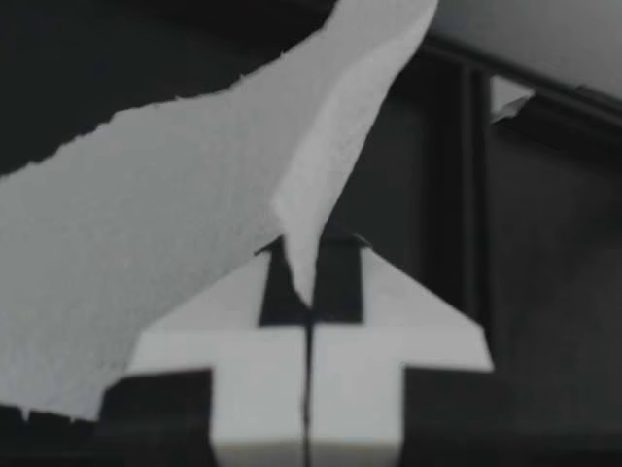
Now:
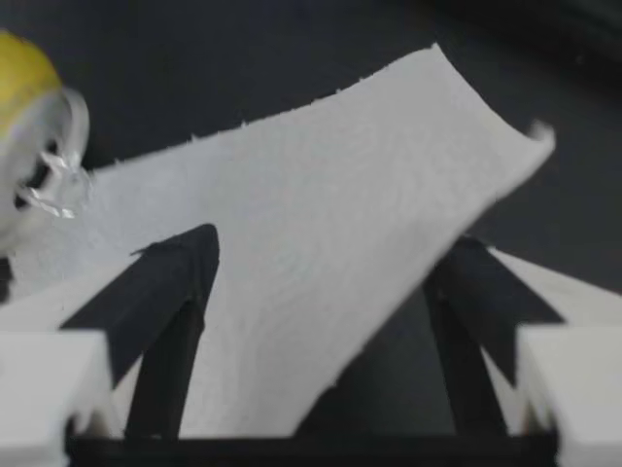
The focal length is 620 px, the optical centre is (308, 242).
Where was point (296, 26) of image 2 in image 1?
out of view
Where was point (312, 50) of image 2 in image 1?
out of view
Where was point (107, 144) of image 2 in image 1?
out of view
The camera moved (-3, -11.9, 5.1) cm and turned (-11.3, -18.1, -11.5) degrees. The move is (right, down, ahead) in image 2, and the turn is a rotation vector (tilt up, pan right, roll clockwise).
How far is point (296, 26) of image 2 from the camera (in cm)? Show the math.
Match in image 1: out of view, so can't triangulate
Estimated depth ≈ 25.1 cm
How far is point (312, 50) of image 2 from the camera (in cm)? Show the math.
Match in image 1: out of view, so can't triangulate
Estimated depth ≈ 24.9 cm
